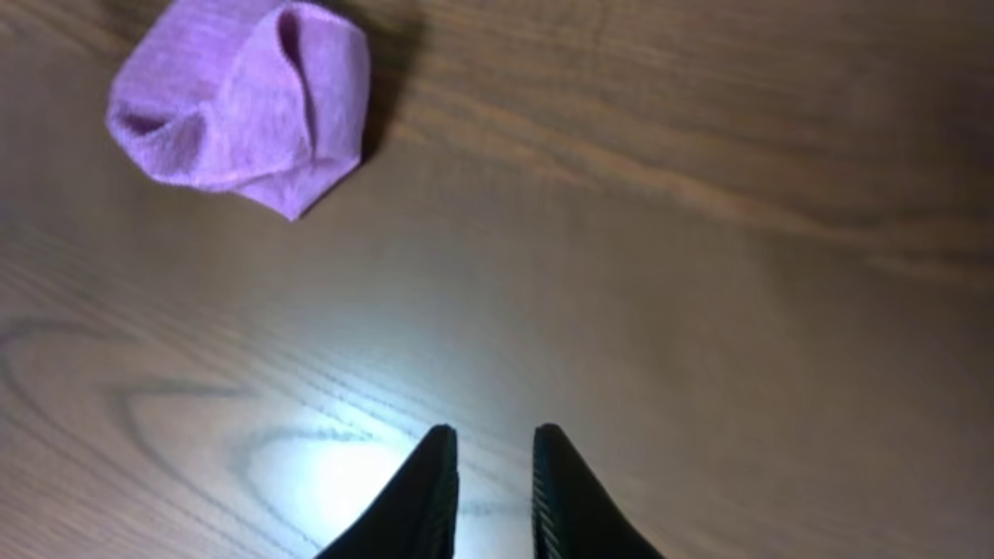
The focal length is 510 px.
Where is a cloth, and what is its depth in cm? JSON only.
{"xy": [239, 90], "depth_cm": 27.0}
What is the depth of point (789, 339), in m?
0.266
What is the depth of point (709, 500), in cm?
26.7
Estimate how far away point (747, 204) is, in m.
0.274
